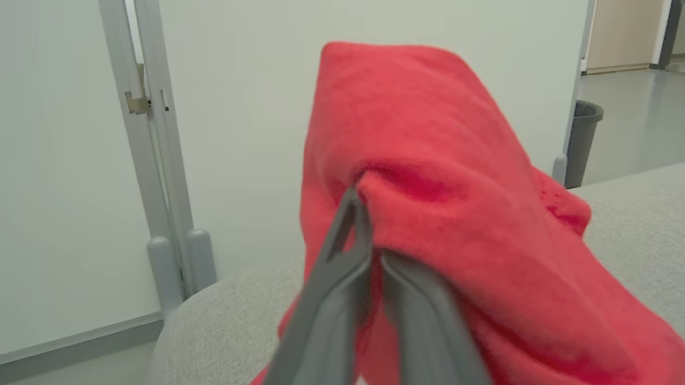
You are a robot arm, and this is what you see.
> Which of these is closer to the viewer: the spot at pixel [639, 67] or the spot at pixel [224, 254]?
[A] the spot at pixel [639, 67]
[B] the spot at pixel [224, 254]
[B]
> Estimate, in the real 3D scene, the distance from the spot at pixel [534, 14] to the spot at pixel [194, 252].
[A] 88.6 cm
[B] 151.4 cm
[A]
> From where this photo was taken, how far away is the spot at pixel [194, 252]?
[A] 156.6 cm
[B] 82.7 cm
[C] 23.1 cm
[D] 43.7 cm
[B]
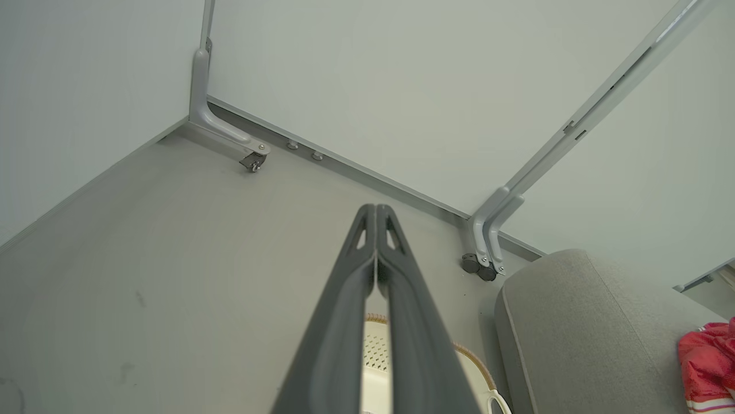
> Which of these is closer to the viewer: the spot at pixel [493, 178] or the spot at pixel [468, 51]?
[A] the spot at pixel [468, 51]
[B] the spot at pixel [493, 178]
[A]
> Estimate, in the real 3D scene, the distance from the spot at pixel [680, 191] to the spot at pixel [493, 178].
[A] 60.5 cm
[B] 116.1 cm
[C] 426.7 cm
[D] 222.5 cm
[A]
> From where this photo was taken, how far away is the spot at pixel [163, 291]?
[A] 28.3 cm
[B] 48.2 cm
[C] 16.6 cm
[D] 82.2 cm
[B]
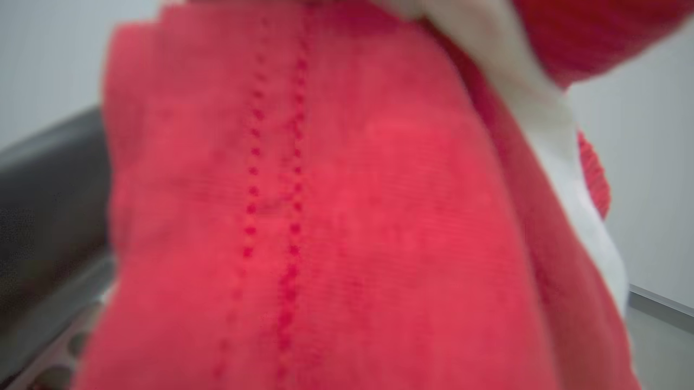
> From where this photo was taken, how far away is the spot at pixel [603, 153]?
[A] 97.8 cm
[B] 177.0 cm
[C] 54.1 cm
[C]
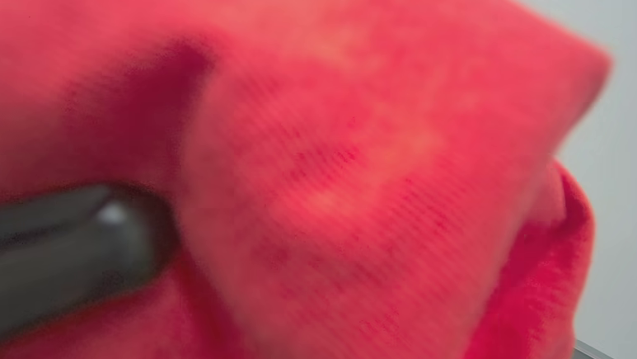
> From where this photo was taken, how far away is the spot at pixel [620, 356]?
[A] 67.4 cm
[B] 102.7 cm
[A]
